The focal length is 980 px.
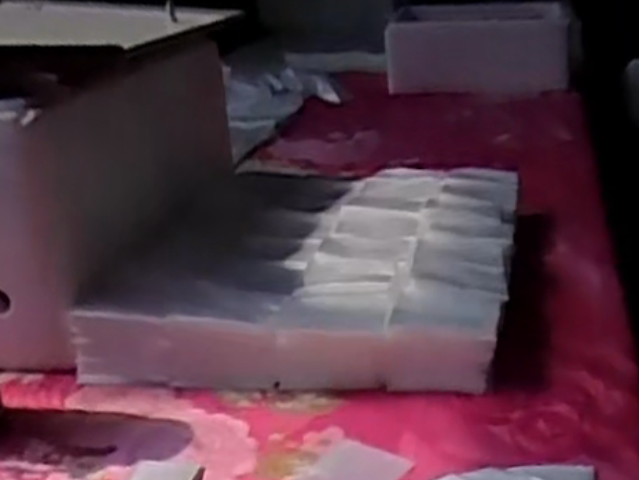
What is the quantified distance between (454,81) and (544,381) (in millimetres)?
1201

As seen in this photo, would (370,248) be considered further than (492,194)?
No

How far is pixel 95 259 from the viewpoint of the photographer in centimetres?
84.8

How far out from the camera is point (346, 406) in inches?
30.04

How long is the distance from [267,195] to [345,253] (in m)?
0.193

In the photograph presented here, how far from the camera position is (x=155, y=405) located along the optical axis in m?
0.787

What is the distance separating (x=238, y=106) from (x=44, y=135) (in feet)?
3.264

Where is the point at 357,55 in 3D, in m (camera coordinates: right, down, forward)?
(0.078, -0.370, 1.979)

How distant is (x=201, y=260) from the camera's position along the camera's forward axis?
0.883 metres

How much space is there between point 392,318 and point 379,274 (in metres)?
0.079

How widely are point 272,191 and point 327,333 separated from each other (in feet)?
1.114

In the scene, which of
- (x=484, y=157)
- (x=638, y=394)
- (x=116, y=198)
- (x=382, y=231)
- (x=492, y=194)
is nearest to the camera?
(x=638, y=394)

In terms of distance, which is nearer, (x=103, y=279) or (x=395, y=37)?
(x=103, y=279)

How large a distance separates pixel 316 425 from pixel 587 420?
204 mm

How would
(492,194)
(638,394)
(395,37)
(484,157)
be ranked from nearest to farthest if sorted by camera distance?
(638,394)
(492,194)
(484,157)
(395,37)

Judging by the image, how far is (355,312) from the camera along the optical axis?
795 mm

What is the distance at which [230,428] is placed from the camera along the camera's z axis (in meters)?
0.742

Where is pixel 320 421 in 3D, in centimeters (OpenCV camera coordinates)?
(0.1, 13.7, 74.3)

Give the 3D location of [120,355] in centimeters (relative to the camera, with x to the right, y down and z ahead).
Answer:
(-16.0, 9.3, 81.0)

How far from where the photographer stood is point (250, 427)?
0.740m

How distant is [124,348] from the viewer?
0.806 metres

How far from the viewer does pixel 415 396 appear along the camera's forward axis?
77.1 centimetres

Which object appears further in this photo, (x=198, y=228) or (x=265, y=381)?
(x=198, y=228)
